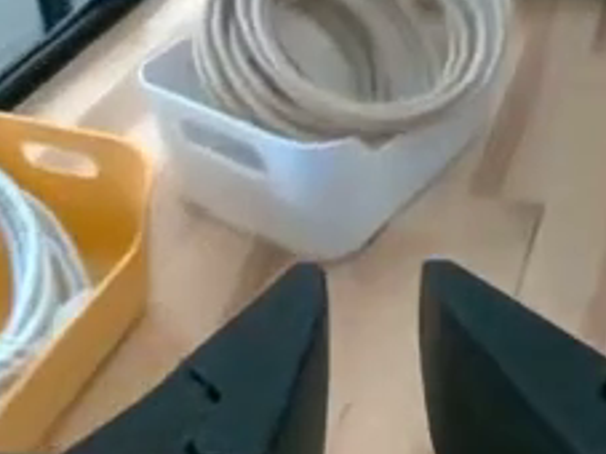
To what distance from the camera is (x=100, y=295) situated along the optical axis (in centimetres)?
38.0

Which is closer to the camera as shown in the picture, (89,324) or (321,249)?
(89,324)

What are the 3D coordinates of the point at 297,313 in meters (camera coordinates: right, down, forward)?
(-0.001, 0.009, 0.090)

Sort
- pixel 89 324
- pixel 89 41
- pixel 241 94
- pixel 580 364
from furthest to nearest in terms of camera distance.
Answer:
pixel 89 41
pixel 241 94
pixel 89 324
pixel 580 364

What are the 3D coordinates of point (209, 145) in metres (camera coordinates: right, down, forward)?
(-0.049, -0.043, 0.450)

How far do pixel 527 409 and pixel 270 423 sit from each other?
2.1cm

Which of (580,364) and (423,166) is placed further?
(423,166)

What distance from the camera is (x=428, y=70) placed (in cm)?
50.4

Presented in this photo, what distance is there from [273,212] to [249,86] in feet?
0.223

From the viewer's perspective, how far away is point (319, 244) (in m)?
0.458

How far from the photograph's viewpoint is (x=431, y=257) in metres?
0.465

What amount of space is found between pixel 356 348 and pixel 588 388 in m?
0.350

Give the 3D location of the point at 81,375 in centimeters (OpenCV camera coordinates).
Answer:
(-9.9, 6.5, 39.0)

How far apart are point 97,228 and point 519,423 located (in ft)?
1.323

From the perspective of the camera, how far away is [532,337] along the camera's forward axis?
0.084 meters

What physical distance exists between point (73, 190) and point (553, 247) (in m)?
0.255

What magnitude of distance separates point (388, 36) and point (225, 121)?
0.446ft

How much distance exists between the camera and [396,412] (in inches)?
15.35

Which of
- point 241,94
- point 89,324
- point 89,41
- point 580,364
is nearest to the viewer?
point 580,364

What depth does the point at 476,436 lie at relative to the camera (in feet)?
0.281

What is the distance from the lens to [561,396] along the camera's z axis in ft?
0.233

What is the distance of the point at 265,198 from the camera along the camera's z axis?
1.473ft

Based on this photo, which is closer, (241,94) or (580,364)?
(580,364)
